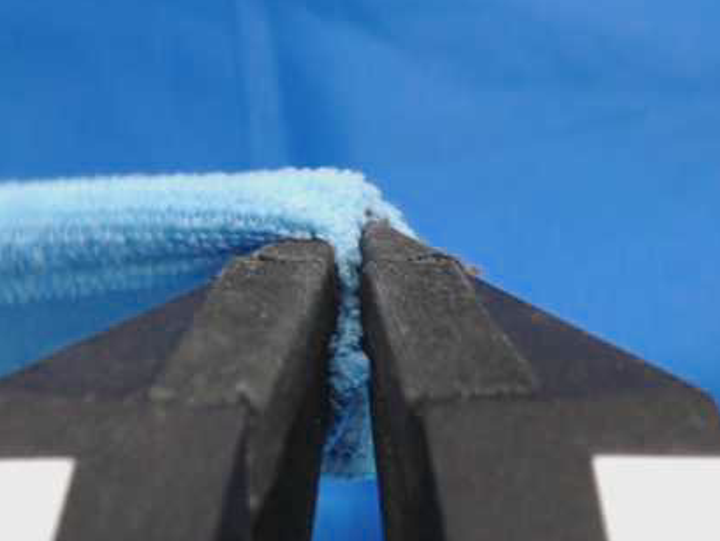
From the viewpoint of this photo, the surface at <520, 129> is 0.337 meters away.
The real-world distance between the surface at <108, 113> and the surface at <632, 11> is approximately 0.167 meters.
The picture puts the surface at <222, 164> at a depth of 0.334 meters.
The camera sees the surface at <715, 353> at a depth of 0.315 meters.
